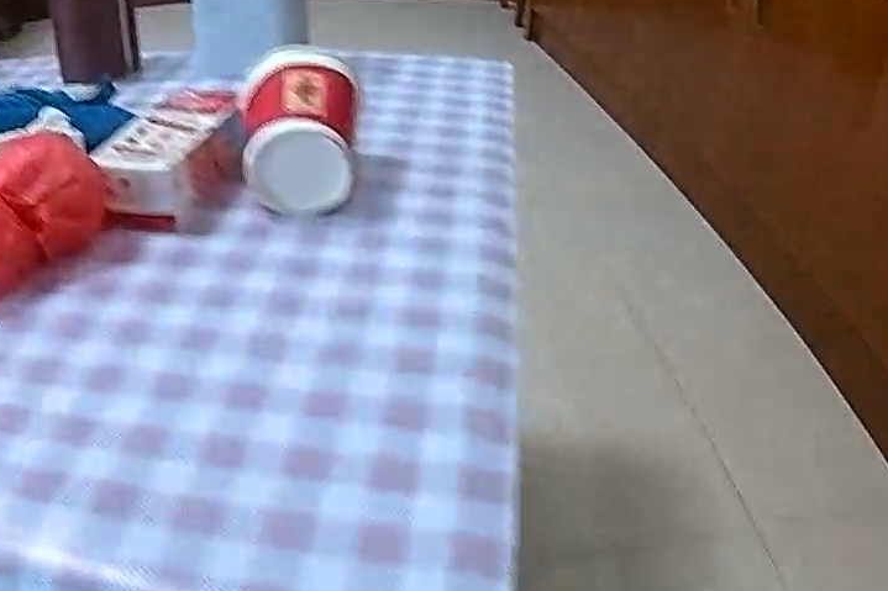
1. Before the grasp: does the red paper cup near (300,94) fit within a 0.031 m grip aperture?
No.
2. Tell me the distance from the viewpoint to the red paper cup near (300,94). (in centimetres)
35.5
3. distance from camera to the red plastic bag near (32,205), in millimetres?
321
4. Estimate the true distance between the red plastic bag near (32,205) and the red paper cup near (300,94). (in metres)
0.140
